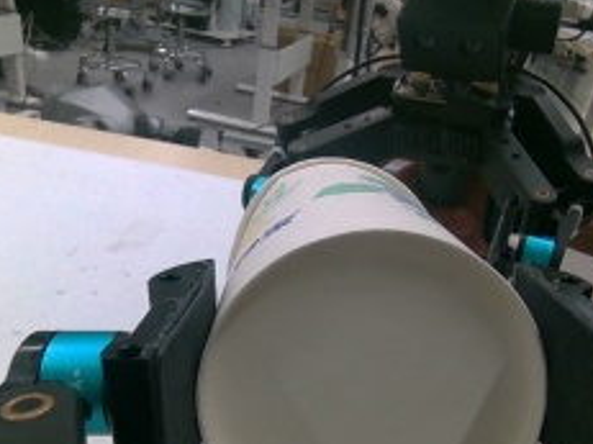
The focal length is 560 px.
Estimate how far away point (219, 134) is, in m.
2.488
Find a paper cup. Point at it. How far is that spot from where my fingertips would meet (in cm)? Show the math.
Where the fingertips would meet: pixel (360, 333), depth ≈ 11.4 cm
Paper cup: pixel (370, 368), depth ≈ 8.2 cm
Forward = object depth - fingertip depth = 8.2 - 11.4 = -3.2 cm
Right of the fingertips ≈ -0.1 cm
Down from the fingertips ≈ 0.3 cm
Total distance = sqrt(forward^2 + right^2 + down^2) = sqrt((-3.2)^2 + (-0.1)^2 + 0.3^2) = 3.2 cm
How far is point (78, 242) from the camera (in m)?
0.376
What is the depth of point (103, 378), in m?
0.074
